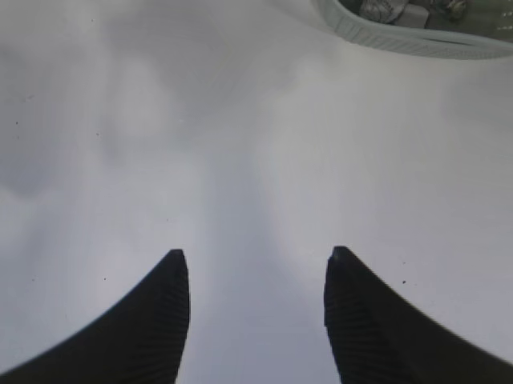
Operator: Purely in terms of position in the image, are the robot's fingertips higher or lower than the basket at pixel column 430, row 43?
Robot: lower
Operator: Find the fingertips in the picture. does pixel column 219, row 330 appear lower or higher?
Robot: lower
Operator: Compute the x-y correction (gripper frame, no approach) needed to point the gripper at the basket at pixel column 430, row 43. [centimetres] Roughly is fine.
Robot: right: 10 centimetres, then up: 5 centimetres
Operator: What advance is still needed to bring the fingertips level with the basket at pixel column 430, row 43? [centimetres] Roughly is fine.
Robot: 12 centimetres
